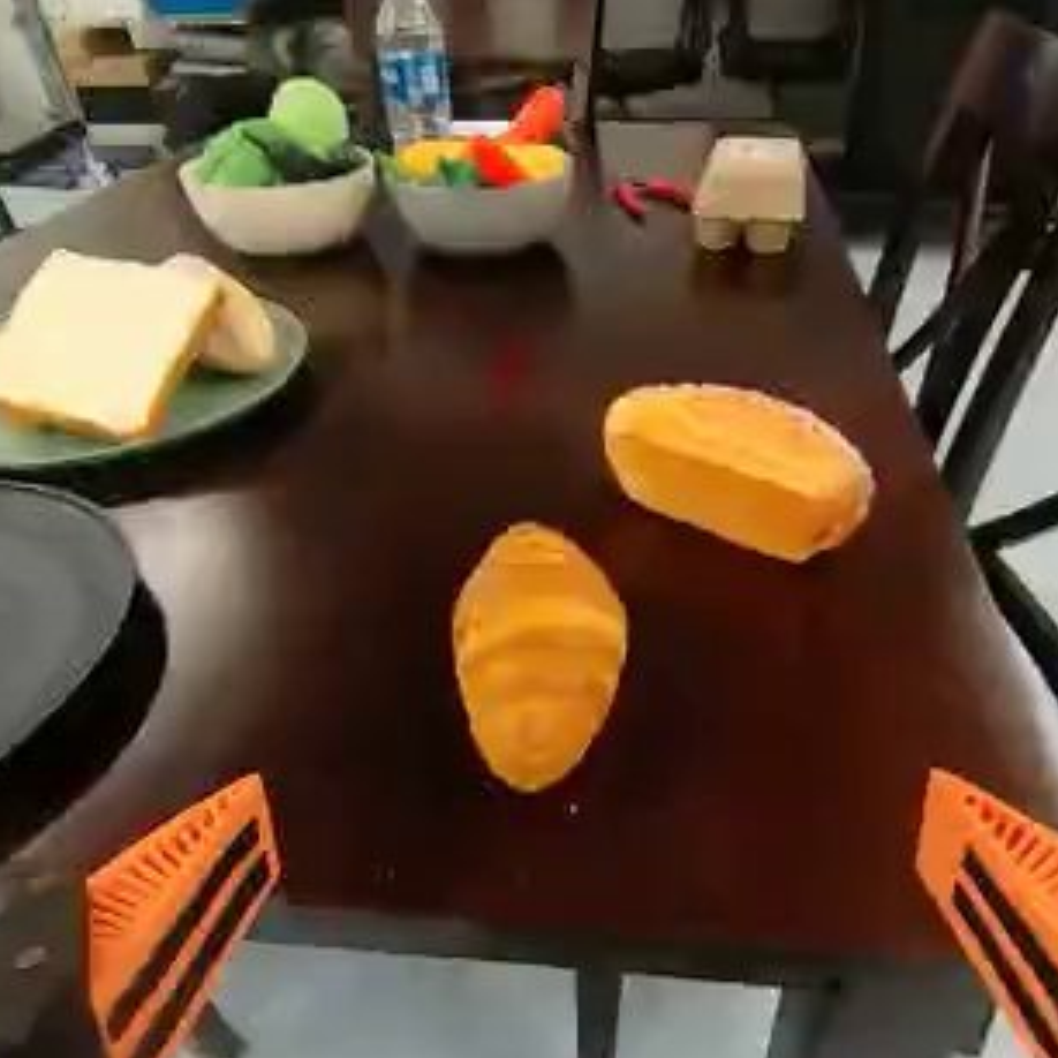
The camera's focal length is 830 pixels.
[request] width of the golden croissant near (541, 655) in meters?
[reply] ~0.064 m
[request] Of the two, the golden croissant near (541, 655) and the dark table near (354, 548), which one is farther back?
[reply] the dark table
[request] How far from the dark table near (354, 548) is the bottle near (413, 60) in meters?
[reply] ~0.559 m
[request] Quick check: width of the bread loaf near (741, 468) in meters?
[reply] ~0.069 m
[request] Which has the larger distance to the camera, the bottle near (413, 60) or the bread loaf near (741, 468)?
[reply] the bottle
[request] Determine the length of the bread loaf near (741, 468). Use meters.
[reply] ~0.134 m
